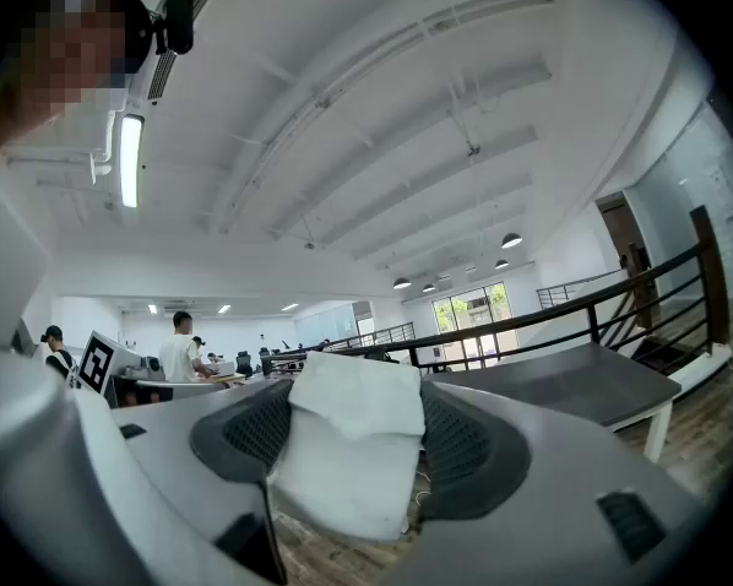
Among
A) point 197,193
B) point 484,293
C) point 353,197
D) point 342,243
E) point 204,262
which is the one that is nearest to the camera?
point 197,193

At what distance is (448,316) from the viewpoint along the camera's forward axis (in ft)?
22.283

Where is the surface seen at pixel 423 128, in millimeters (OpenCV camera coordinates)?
(810, -2275, 2024)

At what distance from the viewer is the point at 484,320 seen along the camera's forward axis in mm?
6345

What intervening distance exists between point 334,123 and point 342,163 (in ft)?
2.480

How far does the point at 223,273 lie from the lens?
300.3cm

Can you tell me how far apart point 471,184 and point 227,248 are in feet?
18.009

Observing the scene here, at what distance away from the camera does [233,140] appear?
1575mm

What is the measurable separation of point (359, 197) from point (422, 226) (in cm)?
217.4

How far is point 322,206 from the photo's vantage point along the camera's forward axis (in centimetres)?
372.8

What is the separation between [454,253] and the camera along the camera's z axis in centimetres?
685.4

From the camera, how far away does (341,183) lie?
285.2cm

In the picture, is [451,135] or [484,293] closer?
[451,135]

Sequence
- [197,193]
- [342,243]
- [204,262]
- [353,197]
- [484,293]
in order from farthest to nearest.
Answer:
[484,293] > [342,243] > [353,197] > [204,262] > [197,193]

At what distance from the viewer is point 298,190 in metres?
2.984

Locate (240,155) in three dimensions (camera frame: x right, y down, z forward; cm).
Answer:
(-160.5, -180.5, 178.0)

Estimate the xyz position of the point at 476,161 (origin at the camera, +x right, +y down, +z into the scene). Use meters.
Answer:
(2.130, -2.527, 2.859)

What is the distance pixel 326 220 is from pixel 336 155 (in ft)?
6.158

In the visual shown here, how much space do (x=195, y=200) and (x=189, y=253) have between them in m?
0.974

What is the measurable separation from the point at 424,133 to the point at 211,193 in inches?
135.46

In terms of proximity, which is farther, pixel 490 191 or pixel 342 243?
pixel 342 243

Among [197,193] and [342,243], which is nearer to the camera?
[197,193]

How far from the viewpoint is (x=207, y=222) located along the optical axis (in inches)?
105.65
